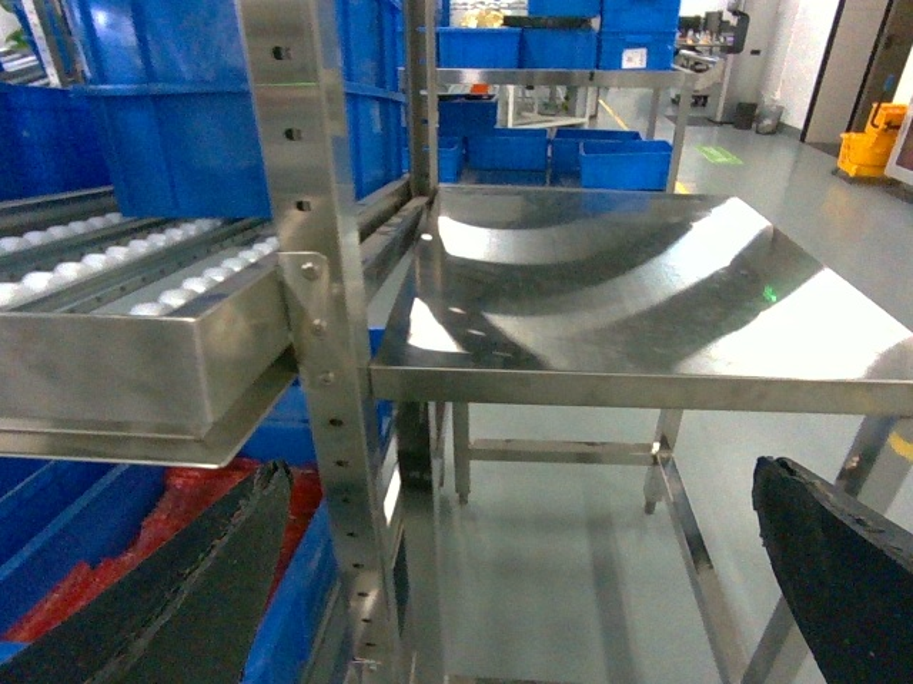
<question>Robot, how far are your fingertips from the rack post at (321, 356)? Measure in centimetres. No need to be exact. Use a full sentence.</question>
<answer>From the end effector fingertips to the rack post at (321, 356) it is 39 cm.</answer>
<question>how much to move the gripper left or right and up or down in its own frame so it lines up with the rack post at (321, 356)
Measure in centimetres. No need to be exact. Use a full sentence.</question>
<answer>Move the gripper 13 cm to the left and 17 cm down.</answer>
